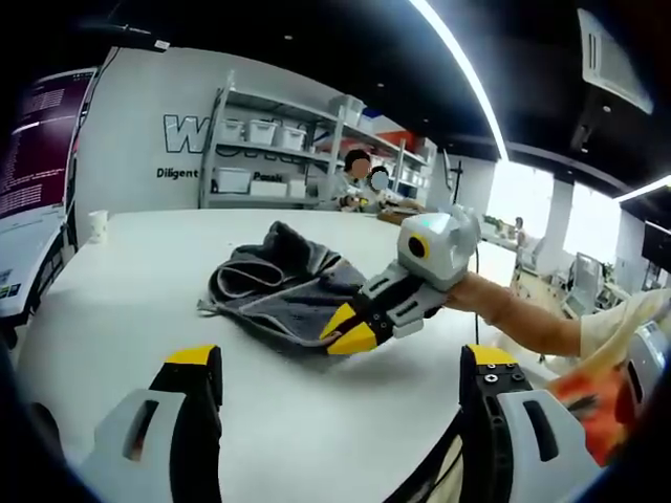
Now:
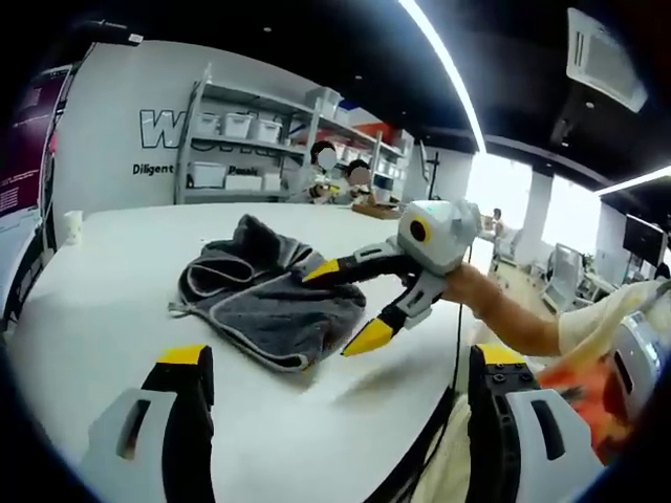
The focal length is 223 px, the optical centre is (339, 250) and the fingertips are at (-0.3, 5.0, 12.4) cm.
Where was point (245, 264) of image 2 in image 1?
[275, 269]
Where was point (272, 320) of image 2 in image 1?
[300, 322]
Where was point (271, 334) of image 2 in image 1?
[299, 336]
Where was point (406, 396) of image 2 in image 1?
[424, 403]
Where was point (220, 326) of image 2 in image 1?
[250, 326]
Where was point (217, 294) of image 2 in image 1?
[246, 297]
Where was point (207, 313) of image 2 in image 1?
[237, 314]
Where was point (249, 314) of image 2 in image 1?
[278, 316]
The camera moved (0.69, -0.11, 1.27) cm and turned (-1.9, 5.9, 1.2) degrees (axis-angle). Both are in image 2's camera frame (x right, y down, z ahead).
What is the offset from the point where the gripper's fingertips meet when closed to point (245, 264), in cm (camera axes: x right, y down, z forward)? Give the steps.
Same point in image 1: (275, 269)
Lens distortion: small
Without the rotation = (275, 269) rotated by (1.9, -5.9, -1.2) degrees = (250, 264)
Shift in x = 250 - 245 = 5 px, too small to triangulate
Depth ≈ 33.3 cm
Right of the camera ≈ -15.0 cm
Down from the camera ≈ 2.2 cm
From the fingertips = (right, down, depth) - fingertips = (-15.0, 2.2, 33.3) - (-0.3, 5.0, 12.4) = (-14.7, -2.8, 20.9) cm
Is that point where the fingertips would close? no
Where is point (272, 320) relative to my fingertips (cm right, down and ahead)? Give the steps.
Same point in image 1: (300, 322)
Lens distortion: small
Without the rotation = (300, 322) rotated by (1.9, -5.9, -1.2) degrees = (278, 317)
Shift in x = 278 - 272 = 6 px, too small to triangulate
Depth ≈ 25.2 cm
Right of the camera ≈ -8.2 cm
Down from the camera ≈ 8.4 cm
From the fingertips = (right, down, depth) - fingertips = (-8.2, 8.4, 25.2) - (-0.3, 5.0, 12.4) = (-7.9, 3.4, 12.8) cm
Is that point where the fingertips would close? no
